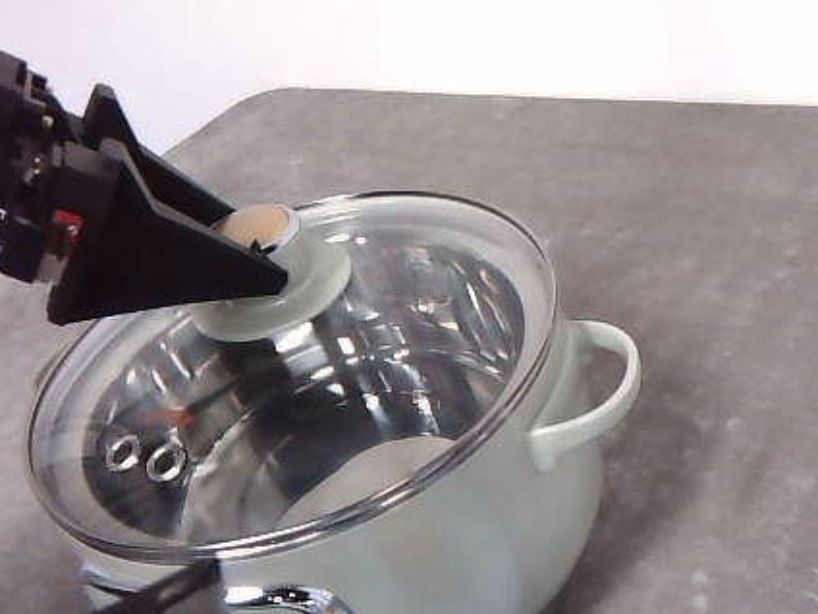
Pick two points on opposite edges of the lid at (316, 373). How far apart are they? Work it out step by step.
Real span ≈ 22.4 cm
Edges: (58, 519), (539, 248)
Apparent span = √((539 − 58)² + (519 − 248)²) = 552 px
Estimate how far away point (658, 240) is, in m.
0.625
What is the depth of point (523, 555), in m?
0.366
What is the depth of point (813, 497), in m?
0.438
